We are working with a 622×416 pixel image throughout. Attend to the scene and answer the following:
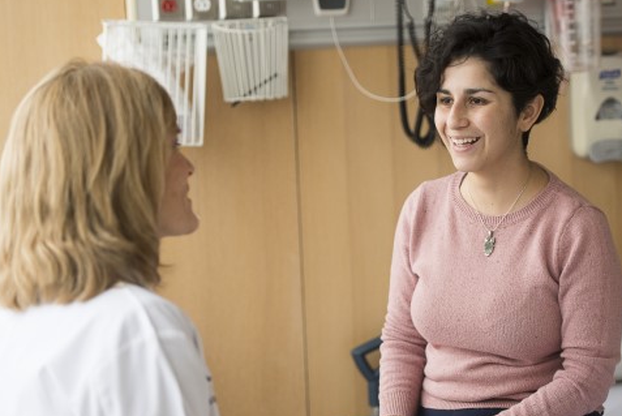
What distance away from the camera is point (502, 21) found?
79.9 inches

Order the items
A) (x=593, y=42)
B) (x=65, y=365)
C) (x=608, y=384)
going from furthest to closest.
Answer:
1. (x=593, y=42)
2. (x=608, y=384)
3. (x=65, y=365)

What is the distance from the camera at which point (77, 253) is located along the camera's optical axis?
4.01 ft

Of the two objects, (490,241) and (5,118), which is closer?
(490,241)

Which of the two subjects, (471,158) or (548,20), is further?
(548,20)

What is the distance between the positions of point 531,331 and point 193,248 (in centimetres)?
135

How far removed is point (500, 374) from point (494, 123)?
485 millimetres

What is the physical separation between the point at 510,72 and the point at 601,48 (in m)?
1.22

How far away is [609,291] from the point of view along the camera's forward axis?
1870mm

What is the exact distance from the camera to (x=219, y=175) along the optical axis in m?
3.00

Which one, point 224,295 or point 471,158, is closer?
point 471,158

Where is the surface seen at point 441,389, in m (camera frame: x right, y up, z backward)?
(0.26, -0.36, -2.01)

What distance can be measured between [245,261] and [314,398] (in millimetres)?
467

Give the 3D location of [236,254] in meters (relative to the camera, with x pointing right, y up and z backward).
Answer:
(-0.22, -0.14, -3.03)

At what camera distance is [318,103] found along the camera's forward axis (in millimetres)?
3011

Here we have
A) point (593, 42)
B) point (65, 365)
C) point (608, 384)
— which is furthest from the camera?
point (593, 42)

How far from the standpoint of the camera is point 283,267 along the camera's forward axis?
9.97 feet

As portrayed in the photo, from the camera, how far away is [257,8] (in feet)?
9.55

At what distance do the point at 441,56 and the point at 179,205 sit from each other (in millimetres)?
805

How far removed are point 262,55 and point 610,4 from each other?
3.44 ft

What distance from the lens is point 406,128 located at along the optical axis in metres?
2.98

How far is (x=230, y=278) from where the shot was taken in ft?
9.93

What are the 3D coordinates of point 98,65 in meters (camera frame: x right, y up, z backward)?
(-0.27, 0.18, -1.29)
